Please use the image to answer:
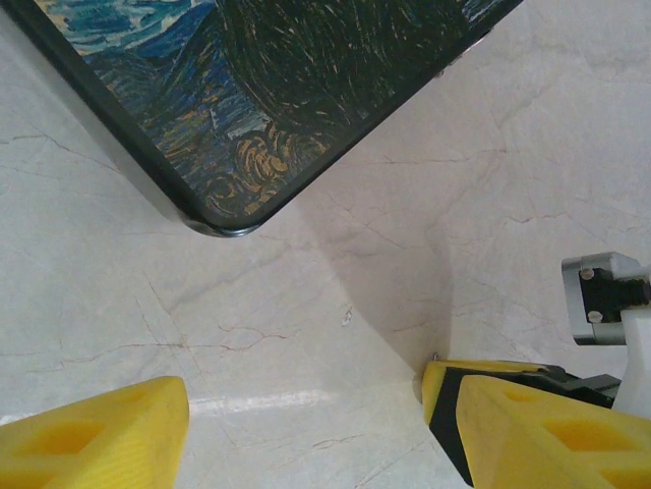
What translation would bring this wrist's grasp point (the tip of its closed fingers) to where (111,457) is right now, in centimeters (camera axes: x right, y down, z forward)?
(-3.3, -0.2, -3.1)

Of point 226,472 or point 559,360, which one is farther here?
point 559,360

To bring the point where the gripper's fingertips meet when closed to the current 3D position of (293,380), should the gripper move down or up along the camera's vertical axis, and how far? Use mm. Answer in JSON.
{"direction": "down", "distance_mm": 36}

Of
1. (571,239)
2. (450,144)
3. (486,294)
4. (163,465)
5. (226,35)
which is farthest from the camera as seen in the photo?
(571,239)

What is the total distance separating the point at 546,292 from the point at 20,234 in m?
0.331

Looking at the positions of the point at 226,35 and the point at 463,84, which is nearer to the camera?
the point at 226,35

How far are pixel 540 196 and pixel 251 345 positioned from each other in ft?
0.773

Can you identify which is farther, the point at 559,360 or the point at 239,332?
the point at 559,360

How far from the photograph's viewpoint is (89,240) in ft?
0.540

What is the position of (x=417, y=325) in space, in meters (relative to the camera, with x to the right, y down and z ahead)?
(0.061, 0.049, 0.249)

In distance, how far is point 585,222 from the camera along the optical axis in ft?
1.056

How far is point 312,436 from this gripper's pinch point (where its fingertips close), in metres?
0.146

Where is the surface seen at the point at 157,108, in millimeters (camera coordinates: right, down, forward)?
(-39, -33, 94)

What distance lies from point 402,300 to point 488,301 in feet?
0.250

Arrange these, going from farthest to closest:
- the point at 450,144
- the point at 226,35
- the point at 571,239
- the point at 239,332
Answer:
the point at 571,239 > the point at 450,144 > the point at 239,332 > the point at 226,35

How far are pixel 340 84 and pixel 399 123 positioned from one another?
0.124 m

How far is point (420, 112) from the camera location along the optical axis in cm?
23.7

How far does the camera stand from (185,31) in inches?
3.79

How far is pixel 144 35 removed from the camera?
0.092 meters

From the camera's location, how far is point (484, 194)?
267mm

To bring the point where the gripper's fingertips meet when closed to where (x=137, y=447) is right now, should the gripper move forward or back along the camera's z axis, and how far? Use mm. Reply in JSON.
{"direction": "back", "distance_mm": 23}

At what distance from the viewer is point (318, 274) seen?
215mm

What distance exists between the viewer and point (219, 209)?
4.04 inches

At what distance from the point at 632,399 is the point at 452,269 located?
0.388 feet

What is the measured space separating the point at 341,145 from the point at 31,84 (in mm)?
126

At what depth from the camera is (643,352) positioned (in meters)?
0.155

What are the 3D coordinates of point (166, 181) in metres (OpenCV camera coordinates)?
(-0.037, -0.016, 0.097)
